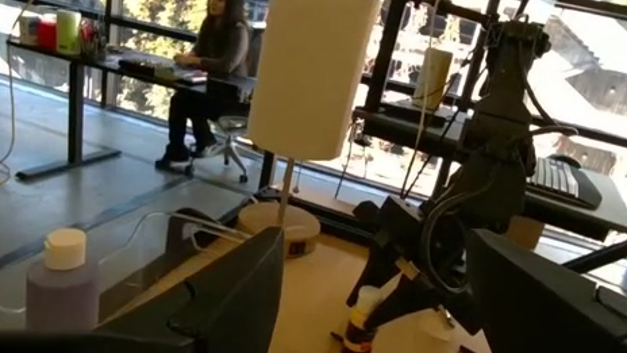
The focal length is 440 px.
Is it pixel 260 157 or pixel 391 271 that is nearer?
pixel 391 271

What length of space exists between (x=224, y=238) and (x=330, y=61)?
0.331 m

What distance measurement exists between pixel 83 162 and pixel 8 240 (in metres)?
1.013

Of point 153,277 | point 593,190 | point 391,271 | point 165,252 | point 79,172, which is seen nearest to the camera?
point 391,271

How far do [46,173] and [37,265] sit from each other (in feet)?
8.996

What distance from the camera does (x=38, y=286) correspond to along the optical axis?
0.327 m

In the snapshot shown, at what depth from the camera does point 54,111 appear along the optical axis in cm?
371.4

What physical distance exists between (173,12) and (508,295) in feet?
13.229

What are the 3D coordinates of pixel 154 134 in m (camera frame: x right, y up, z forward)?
(-1.333, 0.354, 3.736)

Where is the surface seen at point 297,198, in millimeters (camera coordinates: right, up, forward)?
(-30, -43, 881)

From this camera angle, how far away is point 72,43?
2.267 m

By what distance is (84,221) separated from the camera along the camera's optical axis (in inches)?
90.09

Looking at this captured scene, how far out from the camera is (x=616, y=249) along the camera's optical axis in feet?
2.140

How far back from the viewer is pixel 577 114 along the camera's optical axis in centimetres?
301.9

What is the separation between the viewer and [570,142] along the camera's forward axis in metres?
3.080

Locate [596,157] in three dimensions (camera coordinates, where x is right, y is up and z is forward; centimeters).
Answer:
(205.0, 13.7, 304.9)

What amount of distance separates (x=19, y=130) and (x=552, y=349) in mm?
3839

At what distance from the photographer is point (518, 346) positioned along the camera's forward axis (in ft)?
0.263

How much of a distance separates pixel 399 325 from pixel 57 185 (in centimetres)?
256.6

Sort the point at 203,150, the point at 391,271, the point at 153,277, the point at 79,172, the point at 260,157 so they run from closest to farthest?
1. the point at 391,271
2. the point at 153,277
3. the point at 79,172
4. the point at 203,150
5. the point at 260,157

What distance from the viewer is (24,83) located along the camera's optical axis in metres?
3.970

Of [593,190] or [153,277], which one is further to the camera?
[593,190]

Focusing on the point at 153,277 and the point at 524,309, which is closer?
the point at 524,309
